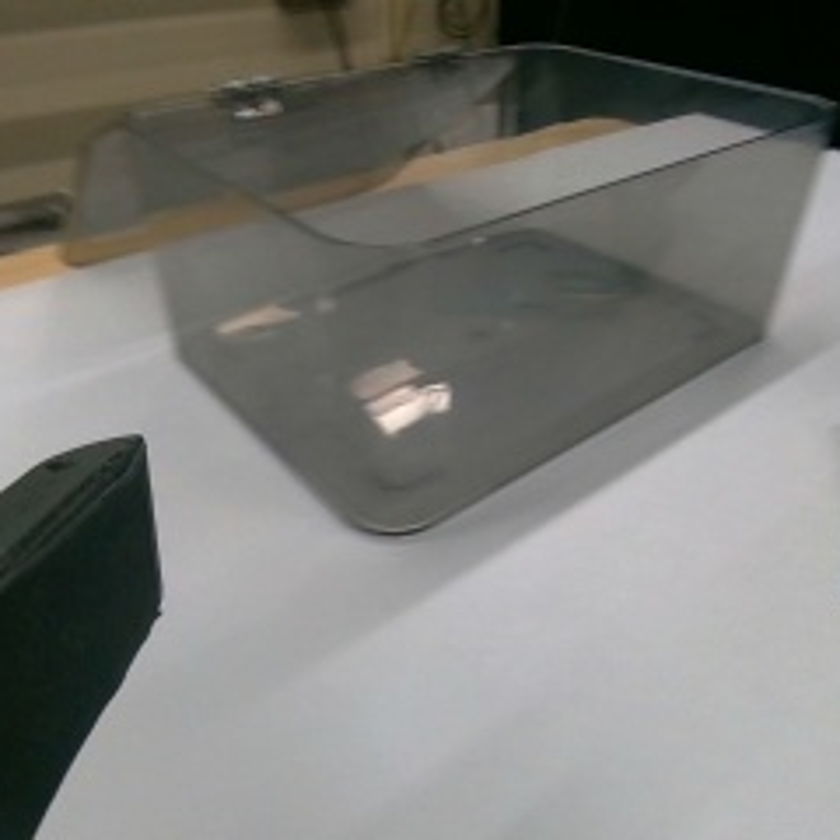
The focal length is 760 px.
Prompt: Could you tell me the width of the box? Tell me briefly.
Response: It's about 24.7 cm across.

